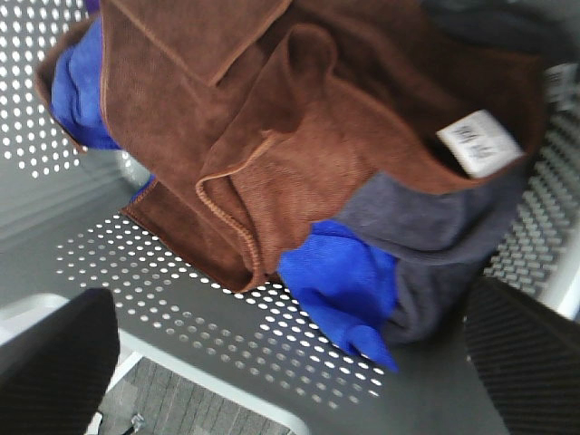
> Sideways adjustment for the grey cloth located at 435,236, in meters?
0.094 meters to the right
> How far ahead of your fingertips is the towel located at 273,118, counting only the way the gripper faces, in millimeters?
179 millimeters
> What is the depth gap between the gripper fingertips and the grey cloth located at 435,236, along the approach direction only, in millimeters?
150 millimeters
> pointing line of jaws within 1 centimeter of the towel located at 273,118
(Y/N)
N
